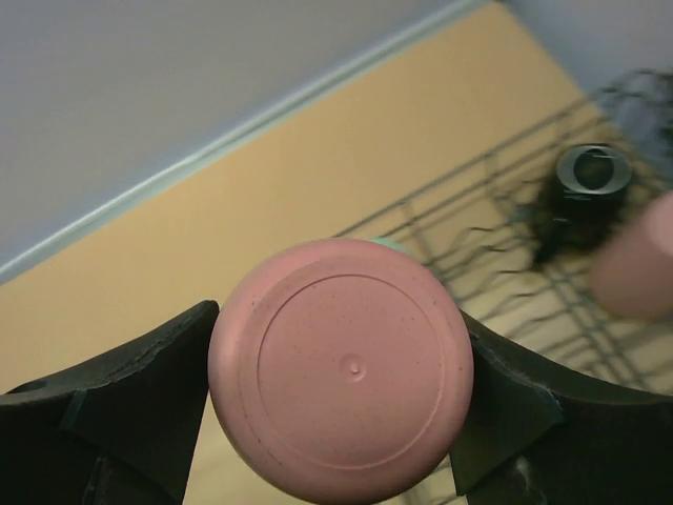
What is the distance between the camera and pixel x=238, y=16? Measure in centimeters. A rough figure will do. Spell it out.

fifty-two centimetres

Camera-wise, pixel x=345, y=158 or pixel x=108, y=355, which is closer?

pixel x=108, y=355

Judging from the image, how far is pixel x=238, y=16 from pixel x=108, y=355? Measure in centimeters. A rough figure will do. Spell it out.

fifty-four centimetres

Which is closer: pixel x=442, y=196, pixel x=390, y=81?

pixel x=442, y=196

Let me know the depth of pixel x=357, y=314. Measure in centimeters. A rough figure will do. Spell it out.

eleven centimetres

How far away does pixel x=48, y=337 sit from the point where this was shot? Measure in centimeters. A rough figure will do. Spell it out.

sixty-five centimetres

